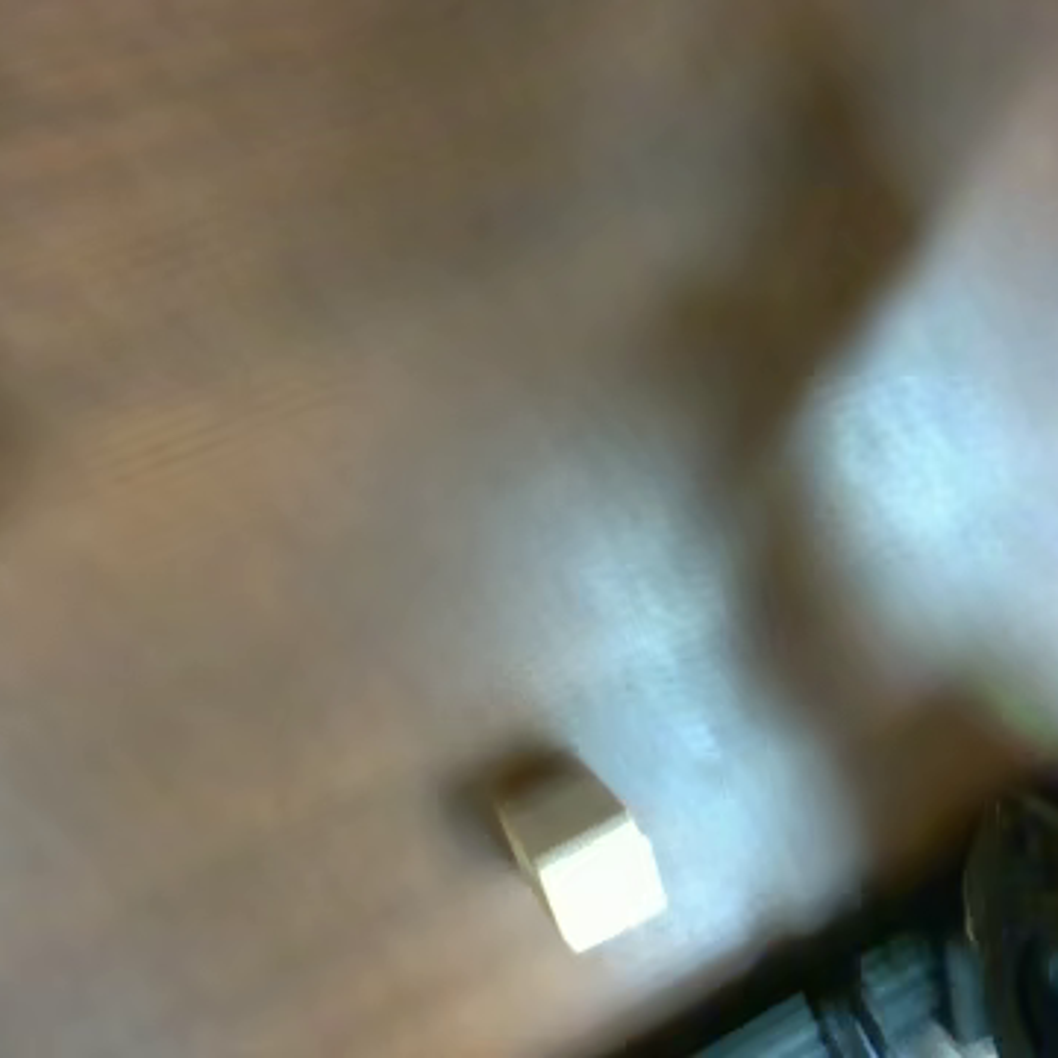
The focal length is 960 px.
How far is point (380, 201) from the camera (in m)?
0.21
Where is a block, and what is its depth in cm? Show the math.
Pixel: (577, 841)
Opposite edges: (545, 777), (622, 929)
Apparent size = √((622 − 545)² + (929 − 777)²) = 170 px
True size ≈ 4.6 cm
Depth = focal length × true size ÷ apparent size = 960 × 4.6 ÷ 170 = 26.0 cm
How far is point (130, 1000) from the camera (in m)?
0.26
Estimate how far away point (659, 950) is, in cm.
31.7
